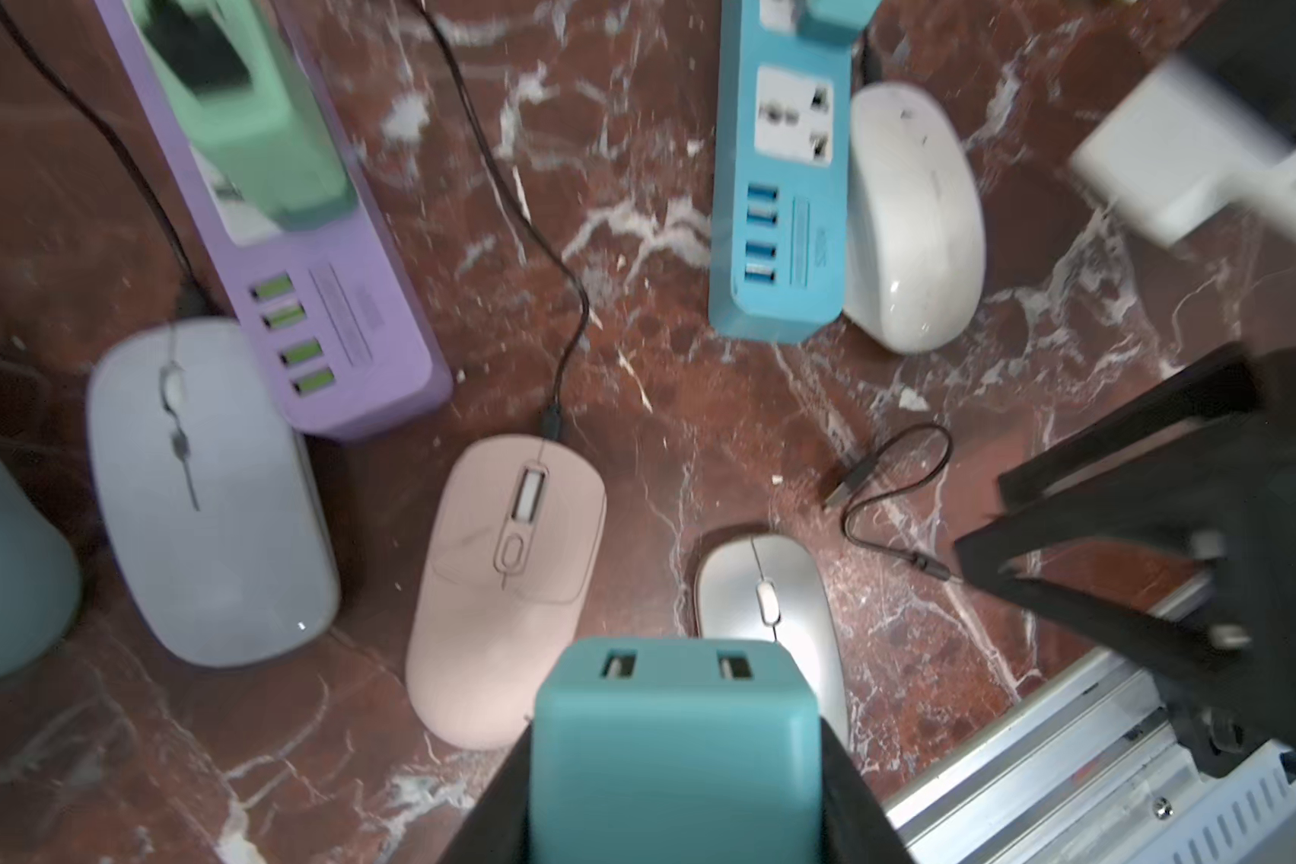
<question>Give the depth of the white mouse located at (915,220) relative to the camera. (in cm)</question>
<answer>21.4 cm from the camera.</answer>
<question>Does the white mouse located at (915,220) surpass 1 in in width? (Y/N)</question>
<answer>Y</answer>
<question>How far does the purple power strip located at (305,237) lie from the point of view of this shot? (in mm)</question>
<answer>The depth is 169 mm.</answer>
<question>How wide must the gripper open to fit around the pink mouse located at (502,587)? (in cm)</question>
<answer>Something like 5.5 cm.</answer>
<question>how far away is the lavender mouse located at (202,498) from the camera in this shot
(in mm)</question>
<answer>Looks like 164 mm.</answer>
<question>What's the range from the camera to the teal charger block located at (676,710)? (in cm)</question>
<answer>Somewhere near 7.0 cm.</answer>
